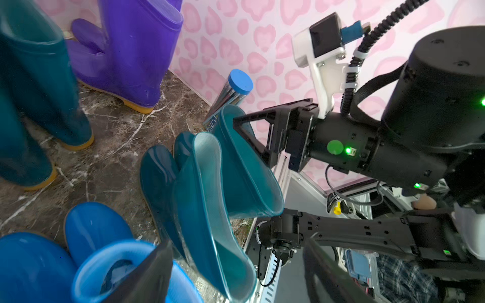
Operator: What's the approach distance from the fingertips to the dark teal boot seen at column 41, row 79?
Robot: 15 centimetres
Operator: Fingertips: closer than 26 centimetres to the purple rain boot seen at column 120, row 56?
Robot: No
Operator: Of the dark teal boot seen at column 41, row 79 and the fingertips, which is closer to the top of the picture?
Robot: The dark teal boot seen at column 41, row 79
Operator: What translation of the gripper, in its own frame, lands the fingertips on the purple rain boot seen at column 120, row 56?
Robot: Left: 24 centimetres; up: 9 centimetres; forward: 34 centimetres
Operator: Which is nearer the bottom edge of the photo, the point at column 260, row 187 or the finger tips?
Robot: The finger tips
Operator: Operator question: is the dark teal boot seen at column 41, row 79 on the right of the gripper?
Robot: No
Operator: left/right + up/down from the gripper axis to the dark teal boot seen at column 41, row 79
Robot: Left: 23 centimetres; up: 7 centimetres
